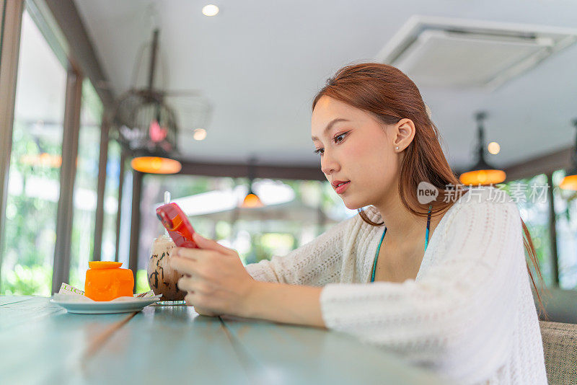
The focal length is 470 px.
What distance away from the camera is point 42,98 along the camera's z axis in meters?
2.75

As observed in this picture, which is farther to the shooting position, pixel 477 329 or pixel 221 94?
pixel 221 94

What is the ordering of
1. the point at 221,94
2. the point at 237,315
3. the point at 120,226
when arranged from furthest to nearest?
the point at 120,226 > the point at 221,94 > the point at 237,315

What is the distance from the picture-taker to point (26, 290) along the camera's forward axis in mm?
2527

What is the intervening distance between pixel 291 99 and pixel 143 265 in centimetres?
424

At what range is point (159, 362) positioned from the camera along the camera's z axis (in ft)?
1.63

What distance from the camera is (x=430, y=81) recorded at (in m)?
3.74

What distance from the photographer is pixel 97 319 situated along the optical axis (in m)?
0.87

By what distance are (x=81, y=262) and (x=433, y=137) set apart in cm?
354

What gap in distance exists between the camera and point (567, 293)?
1.53 m

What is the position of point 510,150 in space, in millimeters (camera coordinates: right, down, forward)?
(3279, -624, 6887)

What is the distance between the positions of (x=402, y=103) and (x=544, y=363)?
2.38 ft

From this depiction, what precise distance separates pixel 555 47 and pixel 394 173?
265 cm

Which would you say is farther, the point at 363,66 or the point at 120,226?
the point at 120,226

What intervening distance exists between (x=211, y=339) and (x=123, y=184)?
612 cm

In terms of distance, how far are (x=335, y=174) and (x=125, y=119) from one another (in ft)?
7.70

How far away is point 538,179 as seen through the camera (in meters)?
7.10

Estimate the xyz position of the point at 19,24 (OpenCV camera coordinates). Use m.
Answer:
(-1.24, -0.78, 2.15)

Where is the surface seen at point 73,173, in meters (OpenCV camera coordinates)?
(-1.60, -0.14, 3.46)

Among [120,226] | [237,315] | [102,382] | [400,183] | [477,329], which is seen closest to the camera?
[102,382]

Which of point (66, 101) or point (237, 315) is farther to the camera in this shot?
point (66, 101)

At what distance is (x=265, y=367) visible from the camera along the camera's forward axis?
1.52 ft

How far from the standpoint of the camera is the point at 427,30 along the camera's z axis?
307 cm
